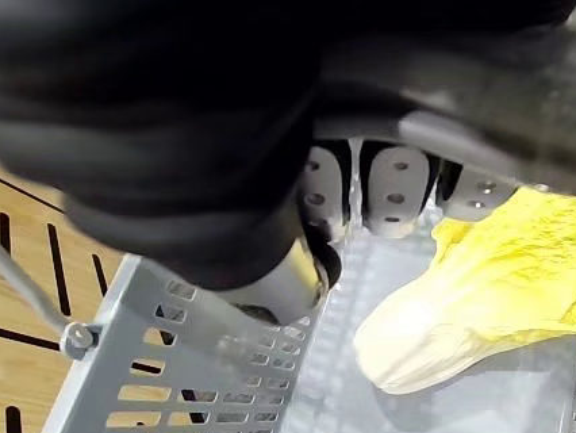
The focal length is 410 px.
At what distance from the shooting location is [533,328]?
0.227 m

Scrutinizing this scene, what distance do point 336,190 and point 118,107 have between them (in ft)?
0.189

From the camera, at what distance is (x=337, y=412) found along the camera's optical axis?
312 millimetres

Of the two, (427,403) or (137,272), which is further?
(427,403)

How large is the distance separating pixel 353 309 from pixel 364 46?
295mm

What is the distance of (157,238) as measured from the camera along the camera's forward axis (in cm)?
6.6

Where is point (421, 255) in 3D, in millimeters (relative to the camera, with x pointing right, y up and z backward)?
(112, -32, -332)

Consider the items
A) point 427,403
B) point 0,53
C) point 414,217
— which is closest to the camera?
point 0,53

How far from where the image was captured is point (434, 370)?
260 millimetres

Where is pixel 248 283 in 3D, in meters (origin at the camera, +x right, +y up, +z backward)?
(-0.008, -0.014, -0.082)

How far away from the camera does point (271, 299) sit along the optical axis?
0.302ft

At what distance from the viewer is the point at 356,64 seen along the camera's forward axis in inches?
2.46

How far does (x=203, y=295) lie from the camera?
235 mm

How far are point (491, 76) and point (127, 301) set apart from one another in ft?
0.615

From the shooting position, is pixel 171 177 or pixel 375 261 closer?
pixel 171 177

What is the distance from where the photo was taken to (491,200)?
0.095 meters

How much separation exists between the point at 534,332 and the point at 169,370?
0.215 meters

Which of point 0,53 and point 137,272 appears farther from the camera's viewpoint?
point 137,272

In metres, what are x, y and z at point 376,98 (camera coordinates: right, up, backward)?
(0.014, 0.018, -0.064)

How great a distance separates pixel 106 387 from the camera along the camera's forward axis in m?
0.195

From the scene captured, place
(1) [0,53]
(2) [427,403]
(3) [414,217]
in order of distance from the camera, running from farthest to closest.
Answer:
1. (2) [427,403]
2. (3) [414,217]
3. (1) [0,53]

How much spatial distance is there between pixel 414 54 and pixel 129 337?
0.619 feet
